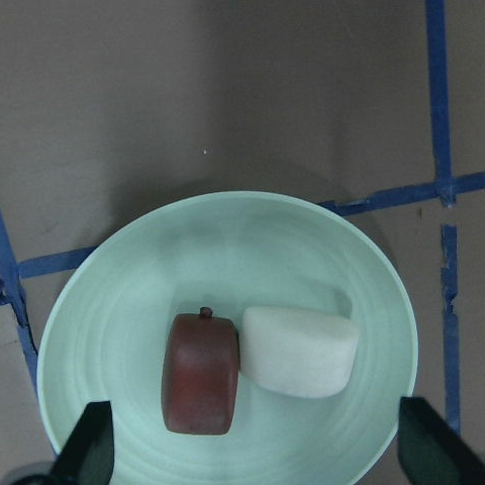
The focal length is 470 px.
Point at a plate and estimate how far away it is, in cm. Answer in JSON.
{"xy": [225, 252], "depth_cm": 24.9}
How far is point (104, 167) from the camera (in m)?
0.237
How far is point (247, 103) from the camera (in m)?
0.236
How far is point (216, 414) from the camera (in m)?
0.228
